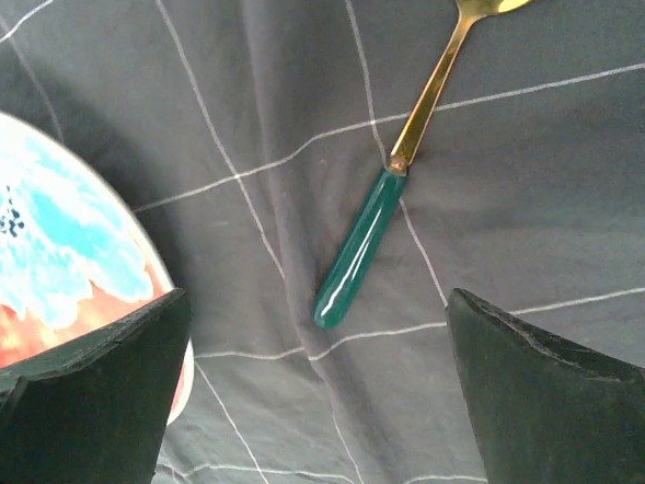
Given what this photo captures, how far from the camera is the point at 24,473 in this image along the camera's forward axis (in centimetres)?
6.5

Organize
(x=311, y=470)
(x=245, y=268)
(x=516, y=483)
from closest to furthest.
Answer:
(x=516, y=483)
(x=245, y=268)
(x=311, y=470)

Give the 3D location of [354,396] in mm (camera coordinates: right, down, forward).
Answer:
(17, 83, 227)

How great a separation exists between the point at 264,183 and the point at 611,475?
15.4cm

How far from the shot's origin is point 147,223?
0.730 ft

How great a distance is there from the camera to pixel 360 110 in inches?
6.29

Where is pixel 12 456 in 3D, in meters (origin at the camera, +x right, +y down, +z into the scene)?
(-0.046, 0.032, 0.062)

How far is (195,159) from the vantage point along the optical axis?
0.639 ft

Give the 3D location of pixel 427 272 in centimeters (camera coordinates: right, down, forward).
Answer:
(4.4, 1.3, 18.0)

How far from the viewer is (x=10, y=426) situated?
0.203ft

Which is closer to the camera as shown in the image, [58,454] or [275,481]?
[58,454]

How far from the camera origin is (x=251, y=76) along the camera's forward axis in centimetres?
16.9

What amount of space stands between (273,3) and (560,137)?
11.0 centimetres

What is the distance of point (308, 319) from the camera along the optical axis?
214mm

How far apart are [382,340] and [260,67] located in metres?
0.131

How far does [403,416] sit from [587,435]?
16.1 cm

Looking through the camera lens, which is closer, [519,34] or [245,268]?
[519,34]

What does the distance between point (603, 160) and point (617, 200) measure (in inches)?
0.60

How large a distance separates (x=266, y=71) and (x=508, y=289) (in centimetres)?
12.8

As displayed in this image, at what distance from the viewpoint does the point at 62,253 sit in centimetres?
24.6

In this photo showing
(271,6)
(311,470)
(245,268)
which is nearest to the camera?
(271,6)

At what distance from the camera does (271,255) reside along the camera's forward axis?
20.4cm
